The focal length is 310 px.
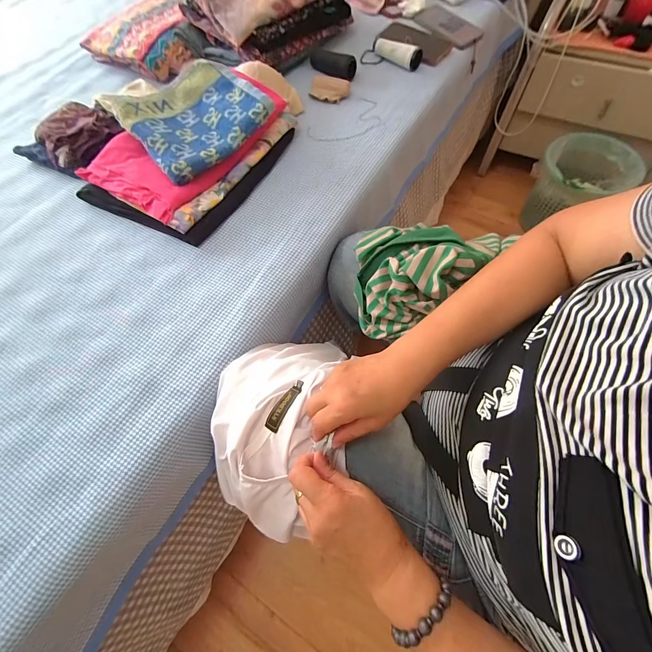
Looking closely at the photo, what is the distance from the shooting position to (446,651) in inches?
9.49

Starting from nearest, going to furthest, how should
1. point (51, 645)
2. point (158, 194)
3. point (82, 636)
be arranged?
point (51, 645)
point (82, 636)
point (158, 194)

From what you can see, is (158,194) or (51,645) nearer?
(51,645)

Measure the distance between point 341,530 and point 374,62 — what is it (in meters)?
0.882

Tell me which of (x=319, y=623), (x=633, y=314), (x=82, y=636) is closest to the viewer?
(x=633, y=314)

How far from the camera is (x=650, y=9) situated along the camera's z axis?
81.1 cm

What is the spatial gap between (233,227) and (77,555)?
1.524 ft

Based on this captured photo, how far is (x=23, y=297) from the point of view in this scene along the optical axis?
45.4cm

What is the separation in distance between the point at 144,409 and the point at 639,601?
525 mm

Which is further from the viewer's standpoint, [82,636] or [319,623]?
[319,623]

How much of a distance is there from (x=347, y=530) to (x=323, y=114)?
0.705 m

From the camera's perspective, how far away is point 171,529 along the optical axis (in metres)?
0.445

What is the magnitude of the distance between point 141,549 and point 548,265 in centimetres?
58.3

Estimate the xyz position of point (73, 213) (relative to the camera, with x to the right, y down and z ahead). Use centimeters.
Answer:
(-42.7, -19.0, 52.4)

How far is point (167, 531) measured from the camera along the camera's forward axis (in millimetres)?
439

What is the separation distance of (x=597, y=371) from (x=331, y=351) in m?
0.364

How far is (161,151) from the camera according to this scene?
1.605ft

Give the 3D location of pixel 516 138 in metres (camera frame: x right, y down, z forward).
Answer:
(0.637, -0.627, 1.035)

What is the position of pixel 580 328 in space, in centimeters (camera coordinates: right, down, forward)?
(18.3, 0.2, 22.2)

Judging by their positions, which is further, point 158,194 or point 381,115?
point 381,115

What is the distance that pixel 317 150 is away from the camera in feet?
1.946

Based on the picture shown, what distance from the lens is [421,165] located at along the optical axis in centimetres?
72.3

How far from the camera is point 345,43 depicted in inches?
28.80
